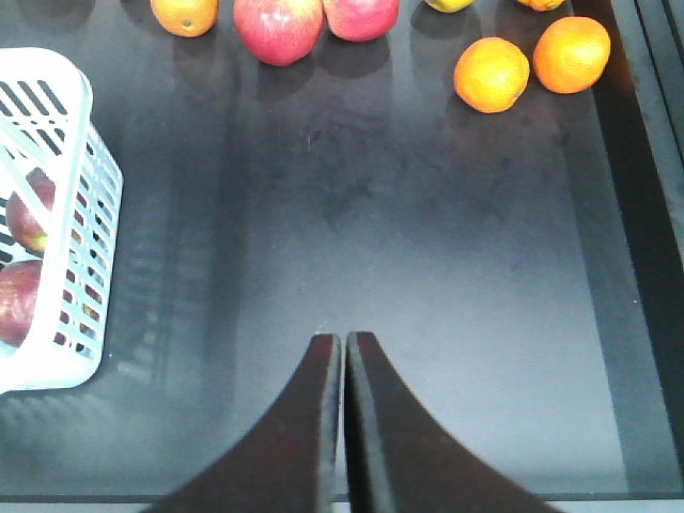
- measured distance the spot at 459,292 to the spot at 369,330 (m): 0.093
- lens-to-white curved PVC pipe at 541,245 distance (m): White curved PVC pipe not found
- apple pixel: 33,208
- basket in view: Yes
